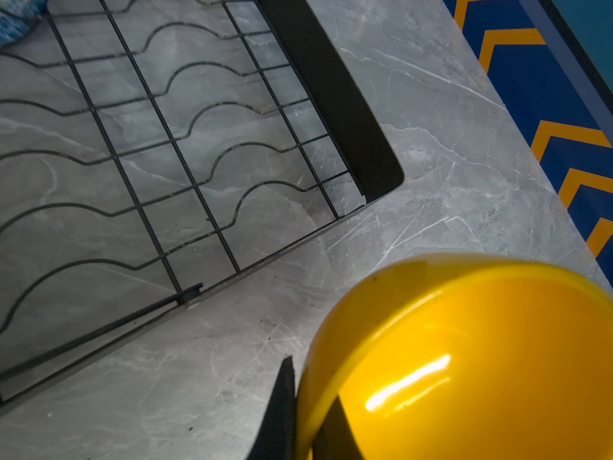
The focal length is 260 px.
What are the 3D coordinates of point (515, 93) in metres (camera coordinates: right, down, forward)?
(0.346, -0.211, 0.424)

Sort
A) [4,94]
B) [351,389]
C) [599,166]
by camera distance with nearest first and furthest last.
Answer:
[351,389] → [4,94] → [599,166]

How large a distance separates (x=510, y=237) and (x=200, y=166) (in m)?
0.358

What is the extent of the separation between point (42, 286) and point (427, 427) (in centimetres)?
22.4

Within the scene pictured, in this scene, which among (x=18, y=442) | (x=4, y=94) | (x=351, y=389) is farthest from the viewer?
(x=4, y=94)

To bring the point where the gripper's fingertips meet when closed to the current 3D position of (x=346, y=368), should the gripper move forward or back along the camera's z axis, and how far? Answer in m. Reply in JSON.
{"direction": "back", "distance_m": 0.032}

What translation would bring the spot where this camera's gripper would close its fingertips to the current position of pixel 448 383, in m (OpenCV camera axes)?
(0.064, 0.014, 0.021)

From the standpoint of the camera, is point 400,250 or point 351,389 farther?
point 400,250

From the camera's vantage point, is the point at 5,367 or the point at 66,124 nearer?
the point at 5,367

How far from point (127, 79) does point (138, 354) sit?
189 mm

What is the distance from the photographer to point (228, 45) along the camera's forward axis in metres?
0.232

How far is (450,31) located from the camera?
0.384 m

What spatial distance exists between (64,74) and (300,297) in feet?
0.767

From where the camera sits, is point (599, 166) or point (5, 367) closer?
point (5, 367)

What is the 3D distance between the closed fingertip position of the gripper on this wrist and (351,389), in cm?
2.6

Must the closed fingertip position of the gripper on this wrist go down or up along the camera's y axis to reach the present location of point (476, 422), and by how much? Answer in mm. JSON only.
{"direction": "down", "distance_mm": 28}

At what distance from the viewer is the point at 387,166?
0.621ft

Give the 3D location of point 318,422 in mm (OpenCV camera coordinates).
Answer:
(3, 44, 64)

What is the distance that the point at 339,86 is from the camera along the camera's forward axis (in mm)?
195

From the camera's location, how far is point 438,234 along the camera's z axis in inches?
11.02

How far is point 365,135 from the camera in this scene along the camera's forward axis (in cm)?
19.4

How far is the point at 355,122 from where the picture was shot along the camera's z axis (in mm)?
196

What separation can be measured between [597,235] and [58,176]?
67.3 cm

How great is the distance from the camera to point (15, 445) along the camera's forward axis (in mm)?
140

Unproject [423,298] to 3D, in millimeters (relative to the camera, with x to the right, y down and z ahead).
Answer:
(29, 16, 64)

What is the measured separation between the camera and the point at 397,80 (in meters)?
0.317
